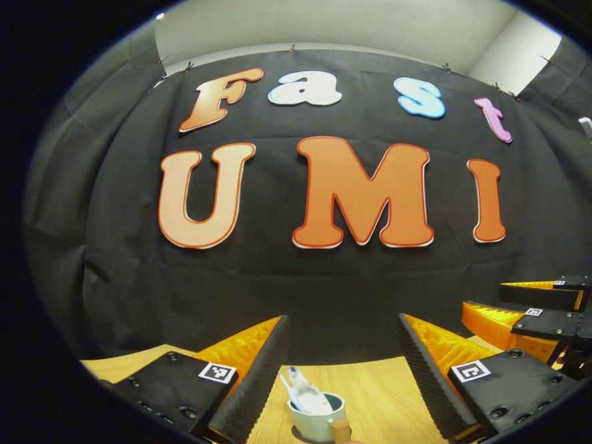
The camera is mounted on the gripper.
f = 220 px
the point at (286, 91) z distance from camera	0.600 m
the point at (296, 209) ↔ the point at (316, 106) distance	0.384 m
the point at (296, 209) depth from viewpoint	0.529 m
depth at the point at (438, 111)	0.544 m
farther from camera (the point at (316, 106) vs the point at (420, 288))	the point at (316, 106)
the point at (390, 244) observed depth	0.496 m
